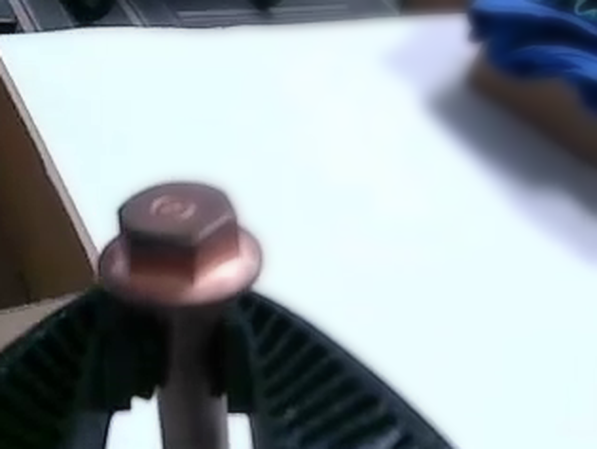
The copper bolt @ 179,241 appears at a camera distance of 113 mm.
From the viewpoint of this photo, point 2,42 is 416 mm away.
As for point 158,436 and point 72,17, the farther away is point 72,17.
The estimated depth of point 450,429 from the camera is 338 mm.
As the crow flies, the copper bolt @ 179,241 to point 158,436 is 198 mm.
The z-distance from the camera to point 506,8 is 482 mm.
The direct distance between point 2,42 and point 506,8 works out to 275 mm.
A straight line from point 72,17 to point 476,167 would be 1411 mm long.
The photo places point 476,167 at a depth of 472 mm.
